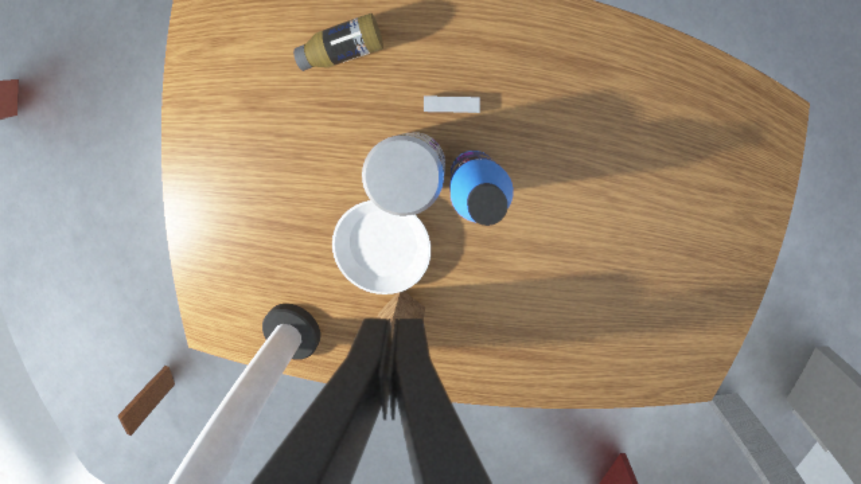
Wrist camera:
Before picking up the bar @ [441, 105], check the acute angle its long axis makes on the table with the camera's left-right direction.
about 0 deg
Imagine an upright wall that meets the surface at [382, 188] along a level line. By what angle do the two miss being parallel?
about 90 deg
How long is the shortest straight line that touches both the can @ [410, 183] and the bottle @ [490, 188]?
about 7 millimeters
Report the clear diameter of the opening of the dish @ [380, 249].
about 116 millimeters
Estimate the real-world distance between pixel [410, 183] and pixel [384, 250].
about 154 millimeters
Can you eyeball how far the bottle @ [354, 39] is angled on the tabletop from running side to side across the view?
about 15 deg
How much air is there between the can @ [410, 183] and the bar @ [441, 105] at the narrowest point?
about 25 millimeters
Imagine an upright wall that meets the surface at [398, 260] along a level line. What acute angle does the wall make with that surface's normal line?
about 0 deg
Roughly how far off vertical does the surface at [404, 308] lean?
about 0 deg
